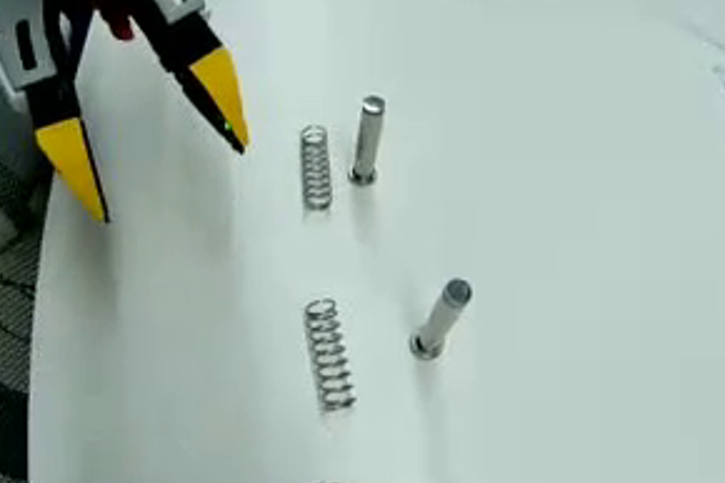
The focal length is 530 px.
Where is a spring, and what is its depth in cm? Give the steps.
Position in the image: (326, 339)
Edge pixels: (318, 302), (338, 408)
Apparent size = sqrt((338 - 318)^2 + (408 - 302)^2) = 108 px
True size ≈ 5.3 cm
Depth = focal length * true size / apparent size = 530 * 5.3 / 108 = 26.0 cm
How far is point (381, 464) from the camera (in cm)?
22.3
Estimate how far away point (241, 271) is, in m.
0.27
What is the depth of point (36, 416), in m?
0.22
